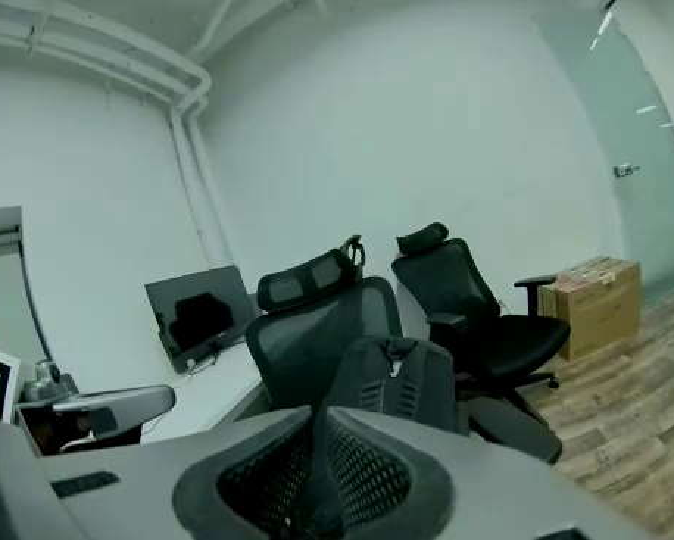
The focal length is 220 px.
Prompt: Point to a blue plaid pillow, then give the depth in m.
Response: This image doesn't seem to have a blue plaid pillow in it.

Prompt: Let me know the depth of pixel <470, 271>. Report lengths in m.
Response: In camera coordinates, pixel <470, 271> has a depth of 1.377 m.

